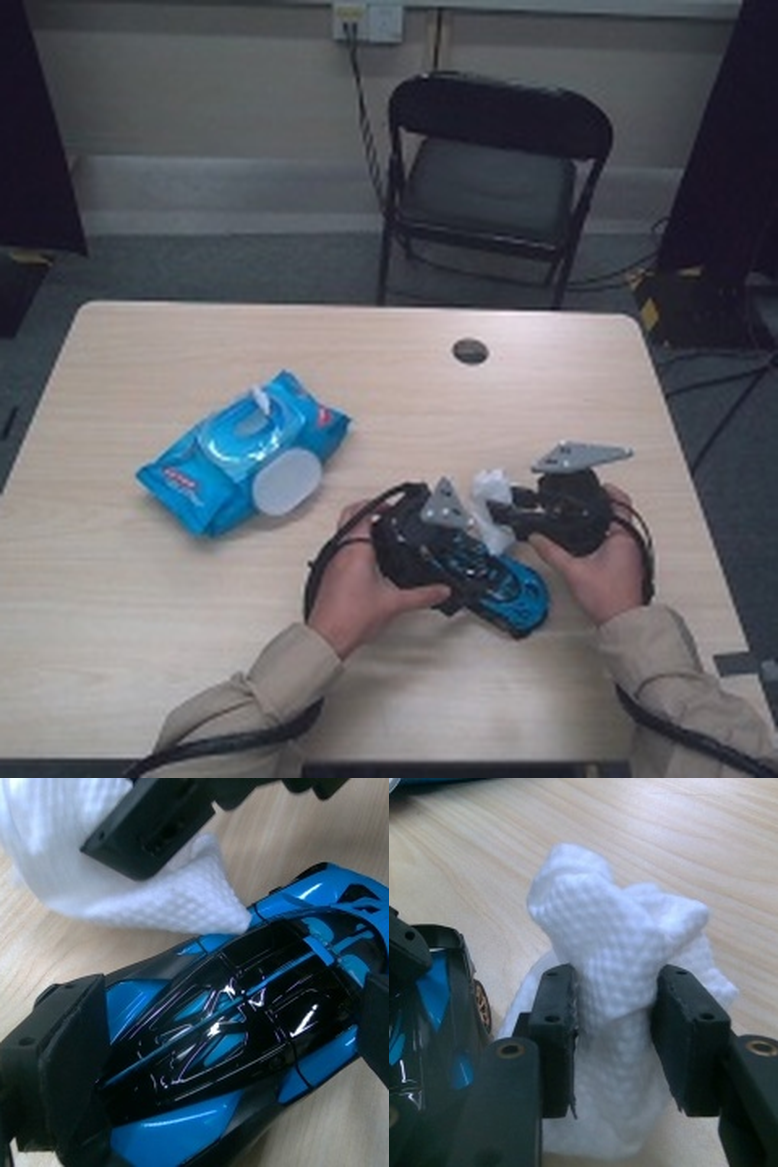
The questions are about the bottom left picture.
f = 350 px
The depth of the bunched white wipe located at (99, 867) is 11.8 cm.
The nearer to the camera, of the surface at (166, 1093) and the surface at (75, 902), is the surface at (166, 1093).
The picture puts the surface at (133, 1122) at a depth of 9.1 cm.
